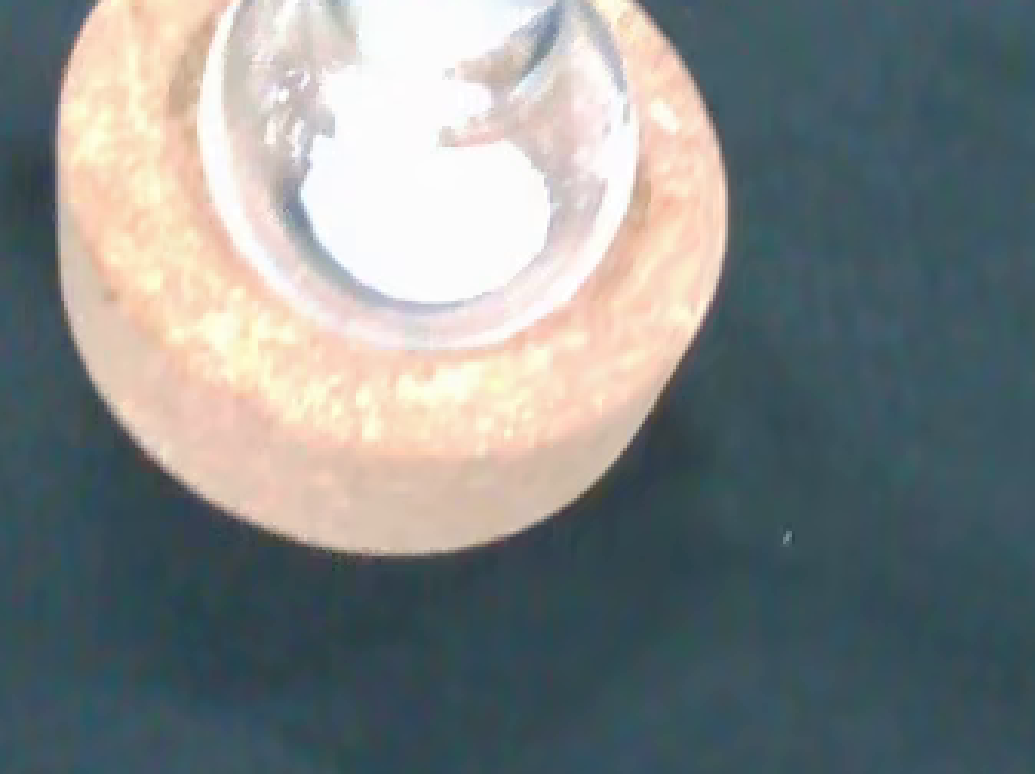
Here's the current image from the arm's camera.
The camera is 8.7 inches above the table.
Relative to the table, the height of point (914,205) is 0.0 inches.
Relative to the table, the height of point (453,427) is 1.1 inches.
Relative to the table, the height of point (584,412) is 1.1 inches.
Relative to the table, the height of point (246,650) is 0.0 inches.
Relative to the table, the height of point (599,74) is 1.8 inches.
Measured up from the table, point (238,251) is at 1.2 inches.
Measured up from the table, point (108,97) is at 1.2 inches.
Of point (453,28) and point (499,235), point (453,28) is higher.
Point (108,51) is 1.2 inches above the table.
